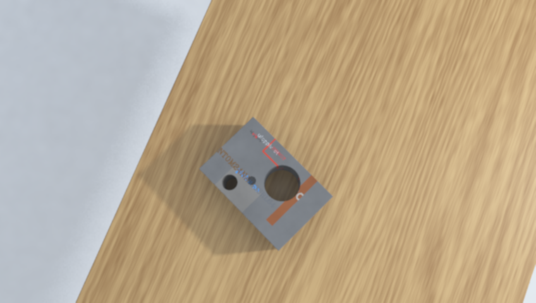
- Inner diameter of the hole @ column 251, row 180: 0.011 metres
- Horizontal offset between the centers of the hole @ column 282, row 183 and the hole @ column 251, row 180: 0.038 metres
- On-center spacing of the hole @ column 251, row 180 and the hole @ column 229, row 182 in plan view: 0.027 metres
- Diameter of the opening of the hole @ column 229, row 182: 0.020 metres
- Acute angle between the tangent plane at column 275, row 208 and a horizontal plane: 0 degrees
